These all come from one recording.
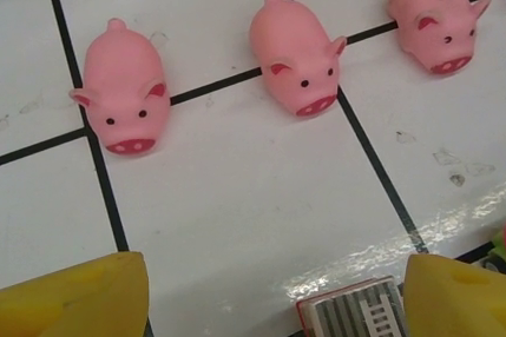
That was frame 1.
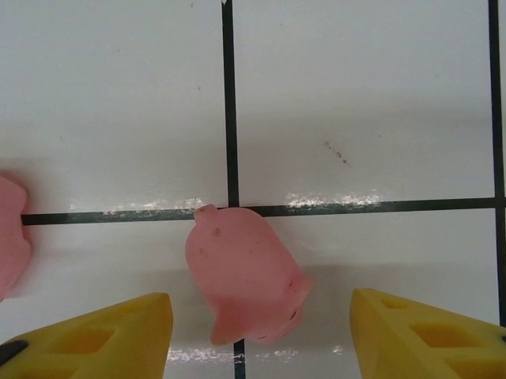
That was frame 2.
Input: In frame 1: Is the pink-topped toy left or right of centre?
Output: left
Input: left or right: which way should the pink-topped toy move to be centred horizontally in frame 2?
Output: right
